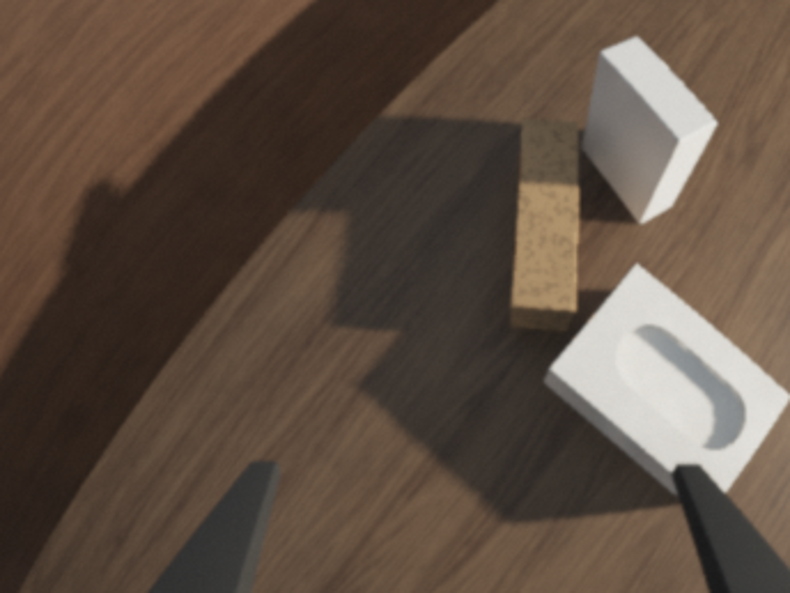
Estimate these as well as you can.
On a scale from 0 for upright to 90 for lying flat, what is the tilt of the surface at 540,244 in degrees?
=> approx. 90 deg
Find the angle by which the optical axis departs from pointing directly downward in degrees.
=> approx. 21 deg
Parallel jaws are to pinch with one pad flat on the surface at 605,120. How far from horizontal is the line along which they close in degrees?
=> approx. 0 deg
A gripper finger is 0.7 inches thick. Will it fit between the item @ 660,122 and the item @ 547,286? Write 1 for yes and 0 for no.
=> 0
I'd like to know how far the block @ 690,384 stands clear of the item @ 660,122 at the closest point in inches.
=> approx. 1.7 inches
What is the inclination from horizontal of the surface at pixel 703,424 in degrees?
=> approx. 0 deg
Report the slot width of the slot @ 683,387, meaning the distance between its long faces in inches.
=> approx. 1.3 inches
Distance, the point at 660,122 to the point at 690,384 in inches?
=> approx. 4.8 inches
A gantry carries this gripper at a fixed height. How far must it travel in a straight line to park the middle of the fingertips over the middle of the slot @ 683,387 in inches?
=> approx. 3.8 inches
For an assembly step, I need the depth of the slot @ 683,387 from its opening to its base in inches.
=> approx. 0.3 inches
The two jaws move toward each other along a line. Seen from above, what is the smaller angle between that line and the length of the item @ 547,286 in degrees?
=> approx. 85 deg
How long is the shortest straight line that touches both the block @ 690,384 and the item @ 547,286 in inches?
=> approx. 0.3 inches
